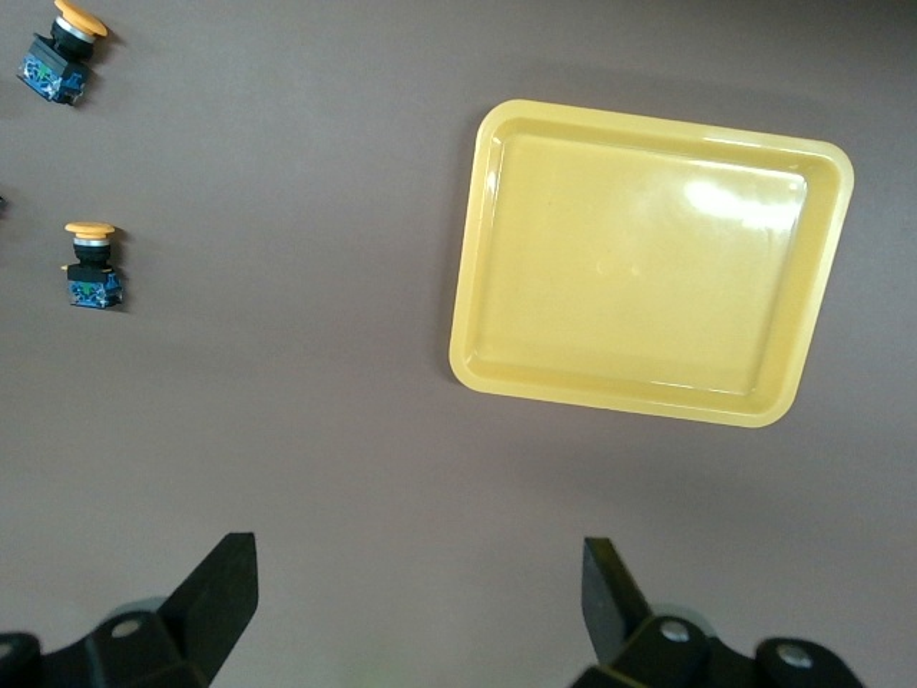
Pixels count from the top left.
Query: in gripper frame, up/down to the yellow tray near (x=648, y=257)?
Result: 102 mm up
Query: The yellow tray near (x=648, y=257): still ahead of the fingertips after they advance 830 mm in the direction they face?
Result: no
Query: From the wrist camera, does the yellow tray near (x=648, y=257) show up left or right of the gripper?
Result: right
